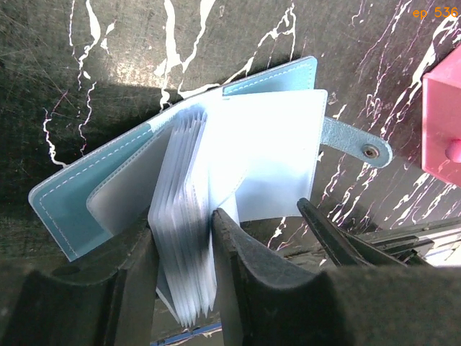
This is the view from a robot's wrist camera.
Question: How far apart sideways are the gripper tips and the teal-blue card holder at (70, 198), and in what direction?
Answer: left: 5.1 cm

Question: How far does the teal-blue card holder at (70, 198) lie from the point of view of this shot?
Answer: 13.9 cm

